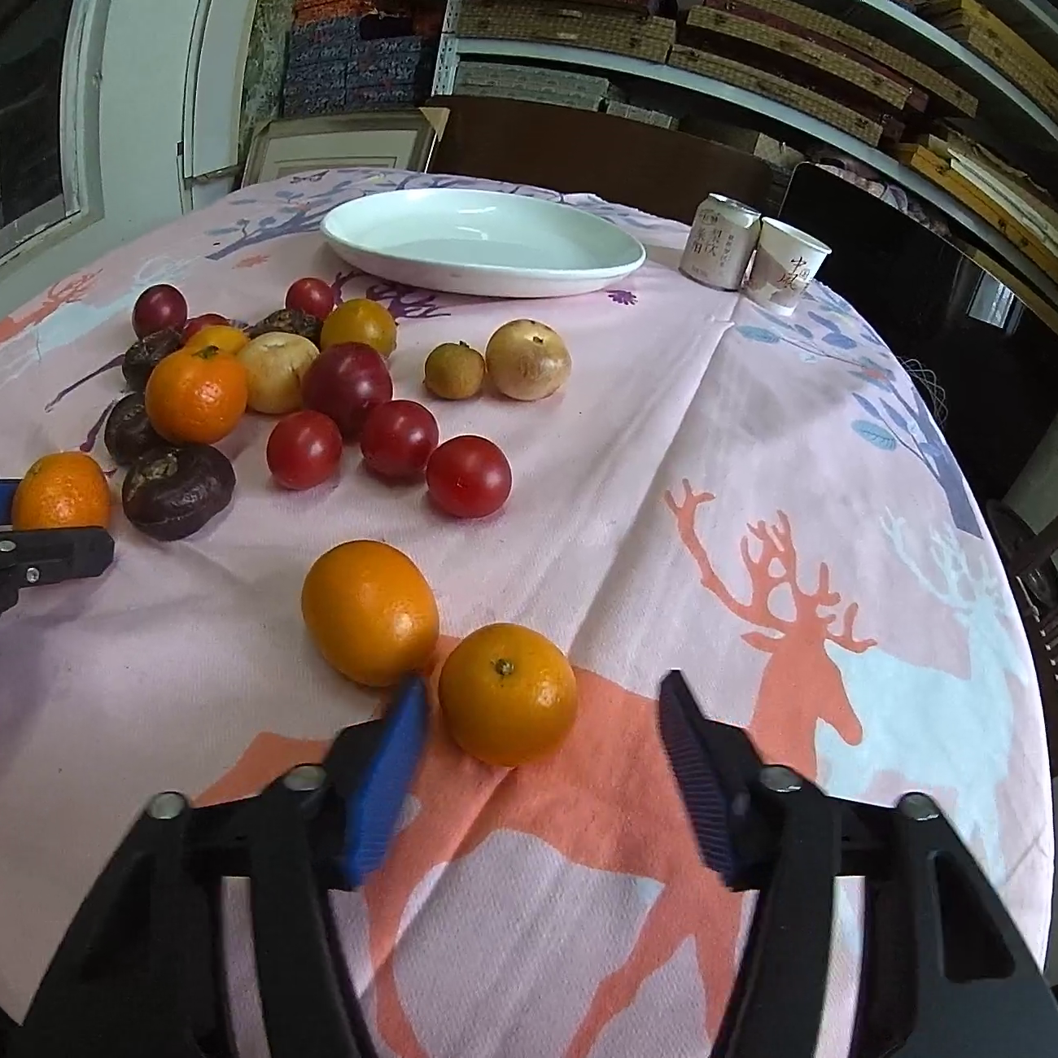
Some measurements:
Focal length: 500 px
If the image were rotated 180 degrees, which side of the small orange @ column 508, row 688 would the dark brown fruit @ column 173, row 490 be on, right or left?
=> Right
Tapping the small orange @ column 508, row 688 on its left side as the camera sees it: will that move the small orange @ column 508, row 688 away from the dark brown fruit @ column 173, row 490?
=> Yes
